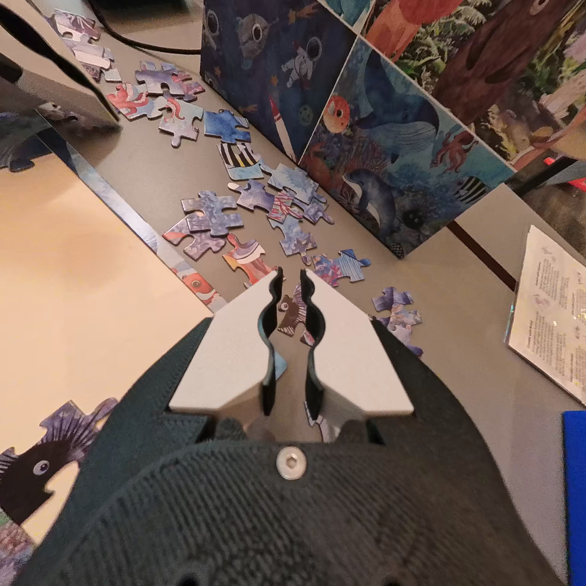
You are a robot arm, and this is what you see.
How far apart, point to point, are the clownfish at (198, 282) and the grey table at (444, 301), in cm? 24.3 centimeters
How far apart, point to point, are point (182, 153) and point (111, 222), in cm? 9.5 centimeters
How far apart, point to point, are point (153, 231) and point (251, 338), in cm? 16.2 centimeters
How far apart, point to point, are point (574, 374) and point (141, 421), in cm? 40.9 centimeters
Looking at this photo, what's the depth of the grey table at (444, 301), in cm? 25.9 centimeters
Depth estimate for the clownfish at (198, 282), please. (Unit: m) 0.192 meters
